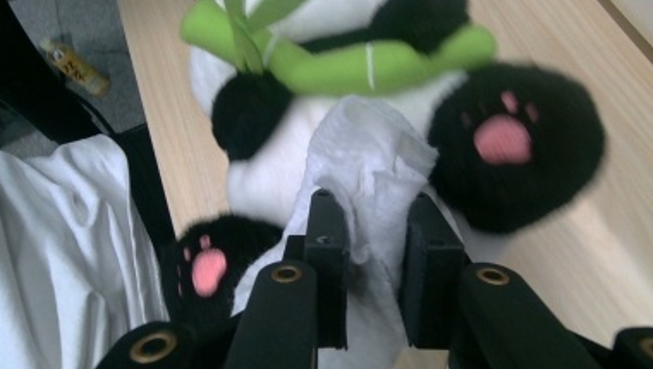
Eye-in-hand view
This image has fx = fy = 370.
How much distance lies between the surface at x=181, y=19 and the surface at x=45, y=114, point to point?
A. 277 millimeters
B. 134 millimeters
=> A. 277 millimeters
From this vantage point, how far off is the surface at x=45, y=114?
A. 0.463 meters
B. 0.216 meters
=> A. 0.463 meters
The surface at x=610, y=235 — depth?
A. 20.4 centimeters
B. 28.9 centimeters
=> A. 20.4 centimeters
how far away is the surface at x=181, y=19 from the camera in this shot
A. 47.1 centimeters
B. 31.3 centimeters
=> B. 31.3 centimeters
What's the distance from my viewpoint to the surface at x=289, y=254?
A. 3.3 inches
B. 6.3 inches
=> A. 3.3 inches
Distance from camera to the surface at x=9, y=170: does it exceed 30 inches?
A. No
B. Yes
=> A. No
